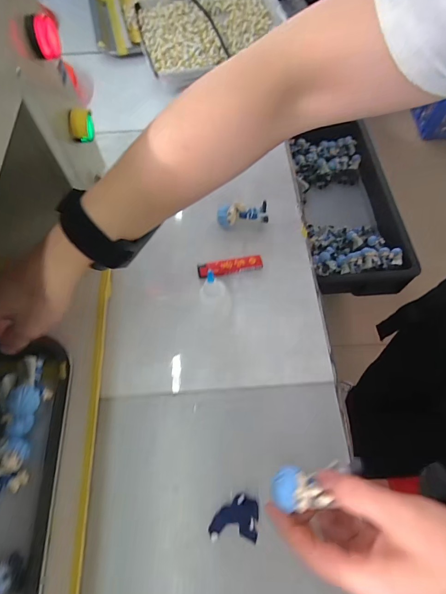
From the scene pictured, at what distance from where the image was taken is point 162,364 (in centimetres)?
38.3

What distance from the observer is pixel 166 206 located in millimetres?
263

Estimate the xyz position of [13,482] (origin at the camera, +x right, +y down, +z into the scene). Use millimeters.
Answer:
(-182, 161, 303)

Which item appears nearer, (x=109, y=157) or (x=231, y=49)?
(x=109, y=157)

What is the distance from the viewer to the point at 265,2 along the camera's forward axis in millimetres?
627

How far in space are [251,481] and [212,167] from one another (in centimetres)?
28.2

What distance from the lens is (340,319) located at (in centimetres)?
115.7

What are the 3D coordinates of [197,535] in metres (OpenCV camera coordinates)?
(-0.023, 0.213, 0.316)

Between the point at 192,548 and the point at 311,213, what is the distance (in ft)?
3.505

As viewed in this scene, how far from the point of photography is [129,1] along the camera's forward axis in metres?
0.658

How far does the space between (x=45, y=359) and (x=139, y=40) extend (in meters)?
0.574

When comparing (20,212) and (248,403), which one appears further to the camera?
(248,403)

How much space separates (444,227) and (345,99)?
1.622 m

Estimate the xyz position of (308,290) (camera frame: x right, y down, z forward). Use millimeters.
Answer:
(102, -8, 420)

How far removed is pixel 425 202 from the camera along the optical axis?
4.974 feet

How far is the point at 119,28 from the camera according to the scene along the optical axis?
646mm

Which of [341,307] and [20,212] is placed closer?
[20,212]

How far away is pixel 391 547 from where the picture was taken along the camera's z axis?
20.7 centimetres

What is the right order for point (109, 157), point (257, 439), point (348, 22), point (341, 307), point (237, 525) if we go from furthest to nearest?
1. point (341, 307)
2. point (109, 157)
3. point (257, 439)
4. point (237, 525)
5. point (348, 22)

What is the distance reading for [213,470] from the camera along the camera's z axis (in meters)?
0.338

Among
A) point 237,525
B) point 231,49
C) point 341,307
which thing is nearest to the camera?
point 237,525

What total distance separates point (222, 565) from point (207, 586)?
2.1 cm

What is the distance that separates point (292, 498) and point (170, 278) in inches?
10.48
